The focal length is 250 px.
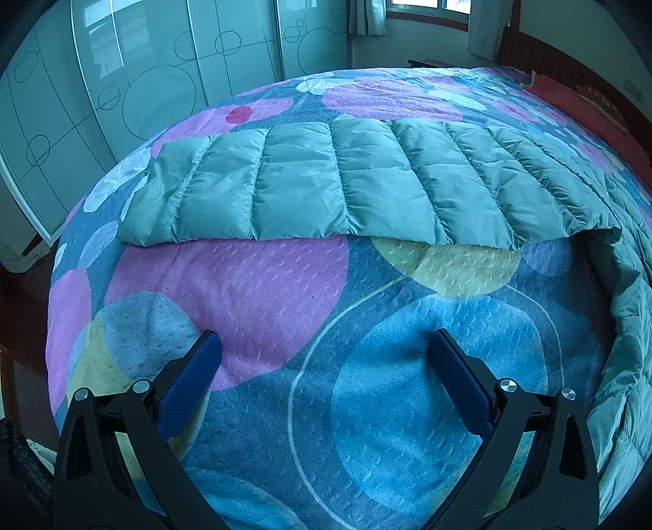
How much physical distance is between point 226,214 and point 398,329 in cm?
10.6

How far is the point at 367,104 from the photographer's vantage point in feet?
0.795

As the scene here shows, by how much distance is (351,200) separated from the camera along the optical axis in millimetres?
133

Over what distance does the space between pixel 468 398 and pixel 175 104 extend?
182.4 cm

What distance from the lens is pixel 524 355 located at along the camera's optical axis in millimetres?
91

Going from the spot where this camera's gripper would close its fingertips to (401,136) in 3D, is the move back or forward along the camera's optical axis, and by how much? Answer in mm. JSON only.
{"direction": "forward", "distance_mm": 48}

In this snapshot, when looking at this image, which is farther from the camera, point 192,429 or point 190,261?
point 190,261

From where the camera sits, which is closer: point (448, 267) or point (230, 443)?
point (230, 443)

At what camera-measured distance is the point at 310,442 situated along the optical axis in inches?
3.03

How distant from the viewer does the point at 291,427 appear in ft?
0.264

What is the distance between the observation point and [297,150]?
16.5 centimetres

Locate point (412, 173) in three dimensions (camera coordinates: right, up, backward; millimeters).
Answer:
(56, 58, -149)

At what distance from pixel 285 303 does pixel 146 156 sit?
0.263m

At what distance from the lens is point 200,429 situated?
7.8 centimetres

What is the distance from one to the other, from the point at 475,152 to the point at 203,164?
213 mm

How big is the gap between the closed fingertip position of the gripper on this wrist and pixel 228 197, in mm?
94

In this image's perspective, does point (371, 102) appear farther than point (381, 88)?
No

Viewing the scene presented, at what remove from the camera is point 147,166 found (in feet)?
0.666

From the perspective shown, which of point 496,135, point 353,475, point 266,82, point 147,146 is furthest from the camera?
point 266,82

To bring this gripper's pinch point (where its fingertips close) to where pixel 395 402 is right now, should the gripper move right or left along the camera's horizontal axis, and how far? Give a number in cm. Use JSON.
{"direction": "right", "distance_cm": 2.7}

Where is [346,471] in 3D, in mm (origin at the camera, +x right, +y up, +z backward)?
(8, -77, -70)

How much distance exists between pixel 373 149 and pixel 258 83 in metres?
1.878

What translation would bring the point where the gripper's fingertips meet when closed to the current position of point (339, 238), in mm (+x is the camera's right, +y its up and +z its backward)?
(7, 48, -2)

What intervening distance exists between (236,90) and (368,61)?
4.003 ft

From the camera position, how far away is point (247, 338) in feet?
0.336

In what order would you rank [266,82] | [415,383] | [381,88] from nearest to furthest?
[415,383], [381,88], [266,82]

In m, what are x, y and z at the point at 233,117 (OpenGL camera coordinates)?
(-0.108, 0.170, -0.243)
